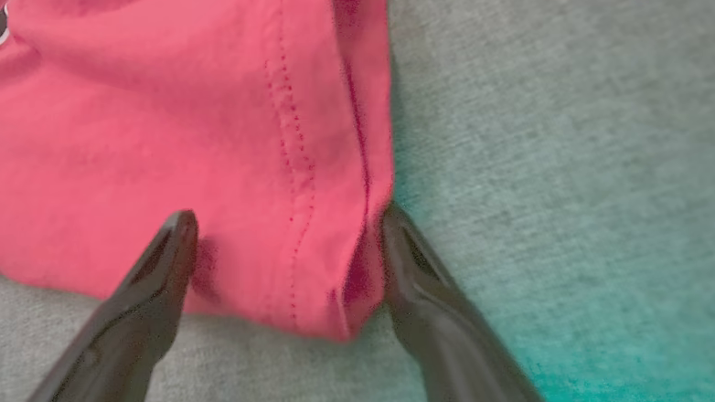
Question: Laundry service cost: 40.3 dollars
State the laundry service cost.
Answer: 40.3 dollars

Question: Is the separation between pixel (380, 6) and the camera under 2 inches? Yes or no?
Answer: No.

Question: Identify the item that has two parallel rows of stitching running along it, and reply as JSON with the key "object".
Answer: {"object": "piece of folded fabric, possibly a garment"}

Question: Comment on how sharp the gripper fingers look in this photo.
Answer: Blurry and out of focus

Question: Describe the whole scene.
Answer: A pinkish-red piece of fabric with stitched seams lies folded on a grey, woven-looking surface. Two dark gripper fingers reach in from the bottom edge, one on each side of the fabric's lower end. The surface takes on a teal tint toward the lower right.

